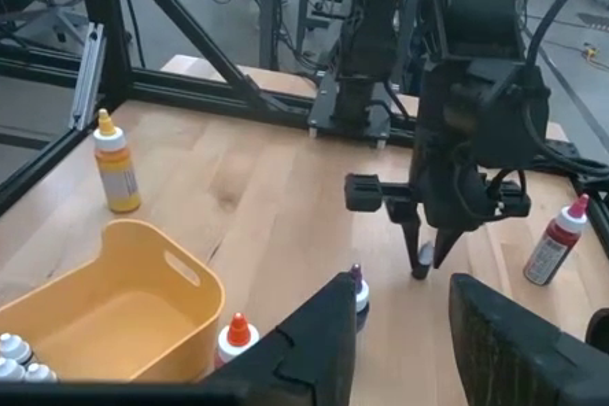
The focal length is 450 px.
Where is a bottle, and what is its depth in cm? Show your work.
Pixel: (567, 225)
Endpoints: (531, 280), (586, 197)
Size in pixels = √((586 − 531)² + (280 − 197)²) = 100 px
Physical size ≈ 11.4 cm
Depth = focal length × physical size ÷ size in pixels = 450 × 11.4 ÷ 100 = 51.3 cm
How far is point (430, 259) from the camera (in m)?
0.489
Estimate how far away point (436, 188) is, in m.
0.387
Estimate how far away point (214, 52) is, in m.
0.631
